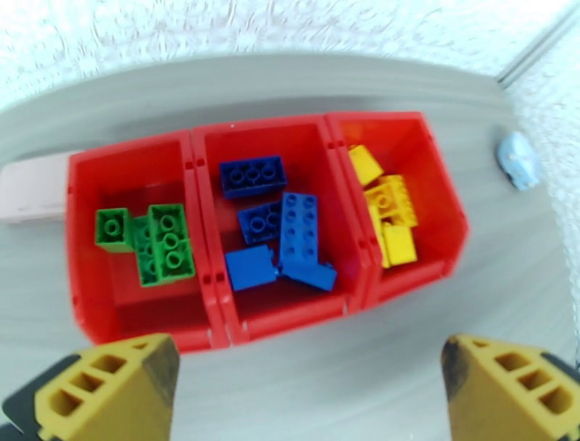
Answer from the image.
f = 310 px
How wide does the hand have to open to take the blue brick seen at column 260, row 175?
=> 35 millimetres
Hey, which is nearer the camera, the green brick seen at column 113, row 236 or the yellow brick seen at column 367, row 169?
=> The green brick
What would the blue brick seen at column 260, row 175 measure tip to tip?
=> 63 millimetres
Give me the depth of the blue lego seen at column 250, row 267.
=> 254 millimetres
